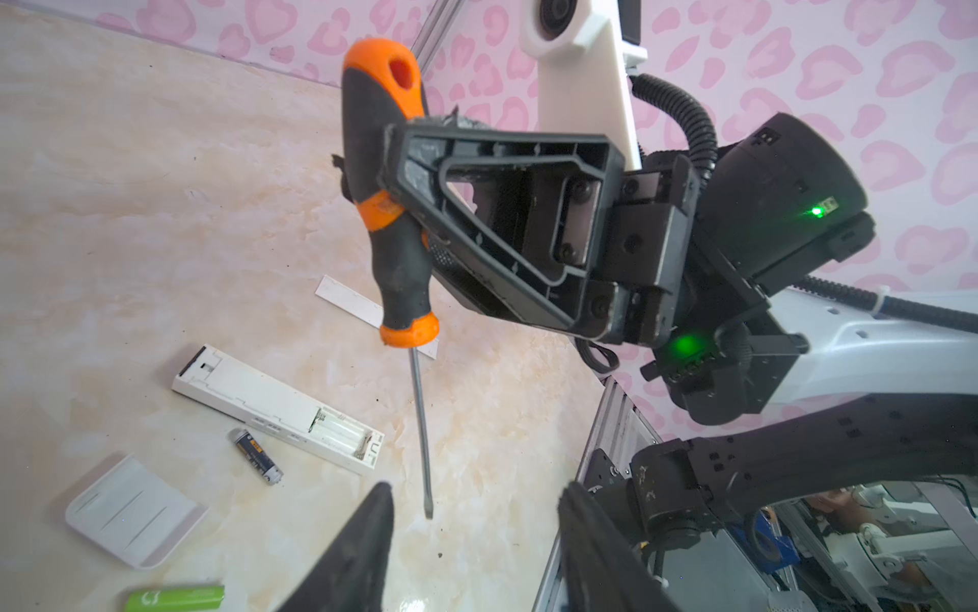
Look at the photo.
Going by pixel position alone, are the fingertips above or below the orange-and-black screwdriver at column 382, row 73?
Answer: Below
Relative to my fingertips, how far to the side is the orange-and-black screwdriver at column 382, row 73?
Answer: Left: 22 millimeters
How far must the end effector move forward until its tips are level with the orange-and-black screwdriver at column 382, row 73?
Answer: Approximately 41 millimeters
